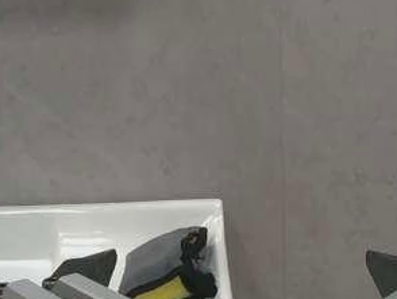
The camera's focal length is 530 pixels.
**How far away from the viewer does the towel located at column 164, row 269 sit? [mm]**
515 mm

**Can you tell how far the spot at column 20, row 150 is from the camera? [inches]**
27.8 in

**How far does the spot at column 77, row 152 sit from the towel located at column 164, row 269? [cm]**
25.6 cm

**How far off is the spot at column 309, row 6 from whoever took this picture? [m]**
0.675 m

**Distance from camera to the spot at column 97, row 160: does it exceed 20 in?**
yep

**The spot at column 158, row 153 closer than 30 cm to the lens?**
nope

